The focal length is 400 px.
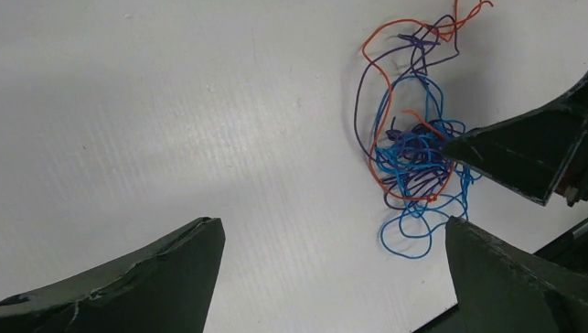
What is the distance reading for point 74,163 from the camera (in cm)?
24.6

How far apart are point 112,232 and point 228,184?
0.076 m

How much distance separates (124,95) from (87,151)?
40 mm

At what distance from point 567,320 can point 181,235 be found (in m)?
0.102

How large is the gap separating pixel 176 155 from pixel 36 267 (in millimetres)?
100

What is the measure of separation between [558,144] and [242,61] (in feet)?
0.707

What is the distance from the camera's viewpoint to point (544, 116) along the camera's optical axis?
240 mm

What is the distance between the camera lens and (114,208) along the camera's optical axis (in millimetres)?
255

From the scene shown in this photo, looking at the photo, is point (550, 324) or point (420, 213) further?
point (420, 213)

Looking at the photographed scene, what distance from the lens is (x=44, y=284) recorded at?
0.244 m

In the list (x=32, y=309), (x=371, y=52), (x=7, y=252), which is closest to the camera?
(x=32, y=309)

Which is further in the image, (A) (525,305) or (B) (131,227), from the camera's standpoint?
(B) (131,227)

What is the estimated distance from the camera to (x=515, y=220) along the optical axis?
39.6 cm

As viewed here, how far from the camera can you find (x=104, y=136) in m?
0.251

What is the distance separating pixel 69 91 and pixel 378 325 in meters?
0.287

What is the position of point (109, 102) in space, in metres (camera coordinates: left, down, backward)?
(0.109, -0.038, -0.250)

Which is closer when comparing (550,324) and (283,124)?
(550,324)

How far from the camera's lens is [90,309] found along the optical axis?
0.246 ft

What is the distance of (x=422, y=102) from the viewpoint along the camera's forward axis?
33.8 cm

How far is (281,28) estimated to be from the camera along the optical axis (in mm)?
287

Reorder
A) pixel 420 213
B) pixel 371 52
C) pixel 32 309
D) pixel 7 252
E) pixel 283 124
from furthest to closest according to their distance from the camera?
pixel 420 213 → pixel 371 52 → pixel 283 124 → pixel 7 252 → pixel 32 309

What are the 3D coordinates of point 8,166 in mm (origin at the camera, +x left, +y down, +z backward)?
(156, 0, -234)

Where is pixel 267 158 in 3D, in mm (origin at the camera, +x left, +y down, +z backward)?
(18, -5, -290)
